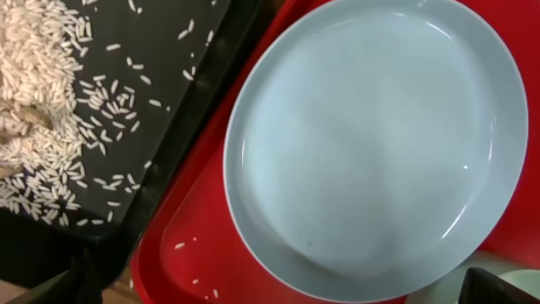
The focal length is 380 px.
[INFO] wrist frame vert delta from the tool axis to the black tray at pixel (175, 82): 0.7 in up
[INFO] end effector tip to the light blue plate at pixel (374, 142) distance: 6.1 in
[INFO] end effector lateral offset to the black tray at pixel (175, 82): 2.2 in to the left
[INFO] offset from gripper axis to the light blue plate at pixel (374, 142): 2.3 in to the right, 0.9 in down
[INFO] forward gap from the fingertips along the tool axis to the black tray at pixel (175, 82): 4.9 in
